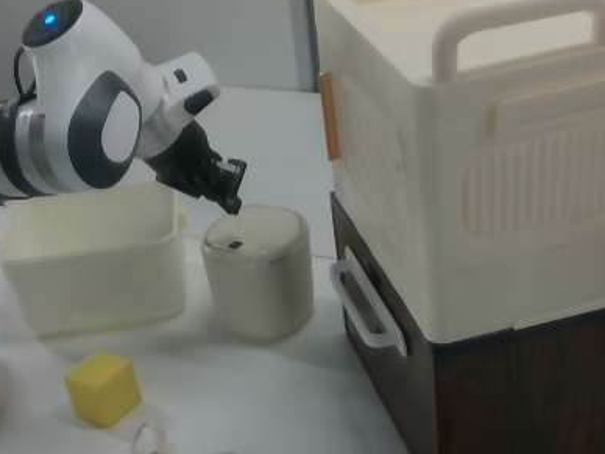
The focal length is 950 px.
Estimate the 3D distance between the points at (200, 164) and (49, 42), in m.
0.24
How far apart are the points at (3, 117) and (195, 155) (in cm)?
21.9
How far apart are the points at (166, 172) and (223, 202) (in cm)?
11.4
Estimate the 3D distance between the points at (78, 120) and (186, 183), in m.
0.25
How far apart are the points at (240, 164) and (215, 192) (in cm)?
5.6
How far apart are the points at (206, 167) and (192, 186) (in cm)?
5.2
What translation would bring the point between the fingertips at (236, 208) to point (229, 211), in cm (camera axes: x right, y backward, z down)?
-0.7, 1.1, 0.5
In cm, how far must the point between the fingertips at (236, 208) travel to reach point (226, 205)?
2.9
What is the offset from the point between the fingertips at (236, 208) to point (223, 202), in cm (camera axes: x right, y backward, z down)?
-1.4, 3.3, -0.4
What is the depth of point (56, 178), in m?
0.91
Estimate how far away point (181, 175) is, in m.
1.06
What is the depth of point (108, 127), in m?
0.89
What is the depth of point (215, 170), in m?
1.08
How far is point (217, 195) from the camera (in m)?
1.14
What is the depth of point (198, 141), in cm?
105.3
